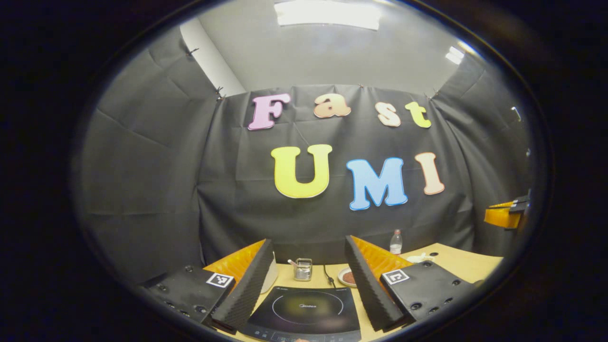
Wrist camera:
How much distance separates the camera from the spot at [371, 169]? 82 cm
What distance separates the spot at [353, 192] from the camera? 79 cm
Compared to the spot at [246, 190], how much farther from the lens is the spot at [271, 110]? 19 cm
